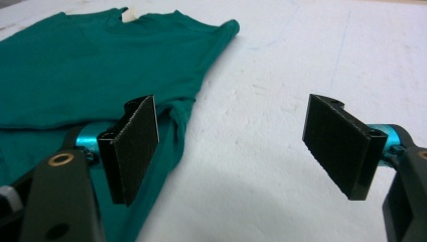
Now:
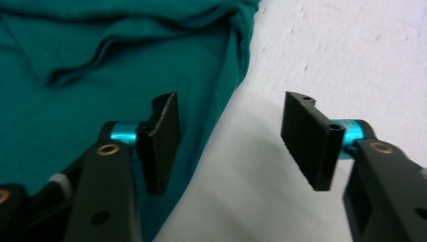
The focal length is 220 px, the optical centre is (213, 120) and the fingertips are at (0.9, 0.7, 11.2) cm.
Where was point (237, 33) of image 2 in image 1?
[174, 123]
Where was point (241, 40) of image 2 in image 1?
[177, 129]
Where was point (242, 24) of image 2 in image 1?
[176, 116]
